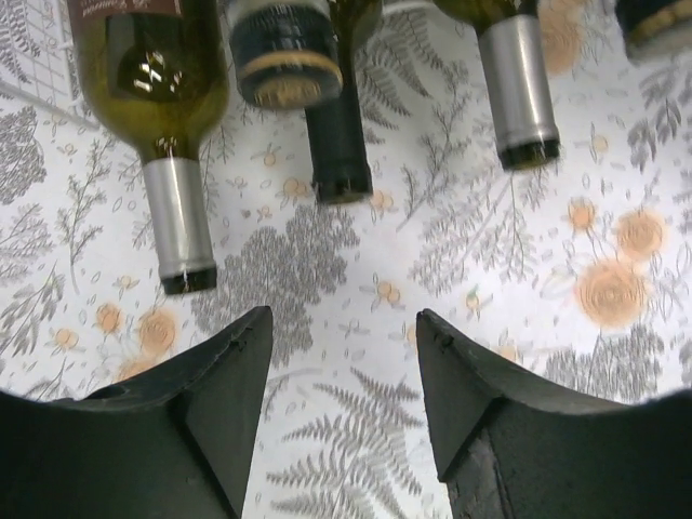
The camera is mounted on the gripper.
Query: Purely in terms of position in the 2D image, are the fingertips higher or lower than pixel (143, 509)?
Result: Higher.
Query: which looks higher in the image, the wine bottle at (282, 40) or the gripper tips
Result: The wine bottle at (282, 40).
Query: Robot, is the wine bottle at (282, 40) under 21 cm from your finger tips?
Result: Yep.
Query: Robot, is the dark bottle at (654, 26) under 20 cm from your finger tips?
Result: Yep.
